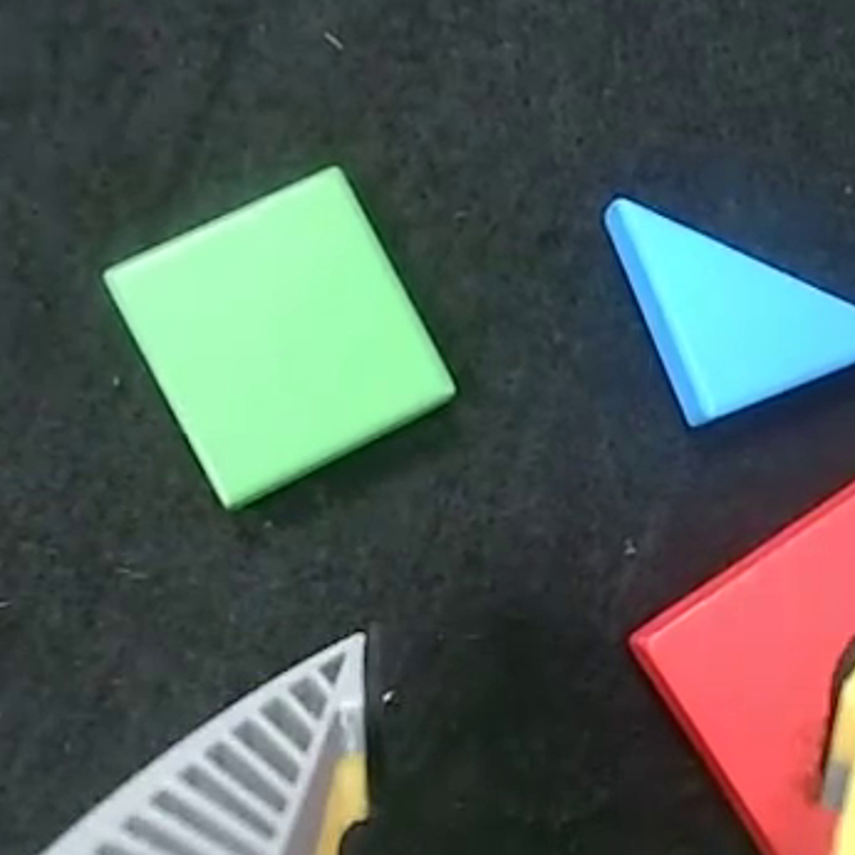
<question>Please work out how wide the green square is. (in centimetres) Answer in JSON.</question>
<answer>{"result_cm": 3.5}</answer>
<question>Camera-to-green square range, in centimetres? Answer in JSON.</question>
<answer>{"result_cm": 15.0}</answer>
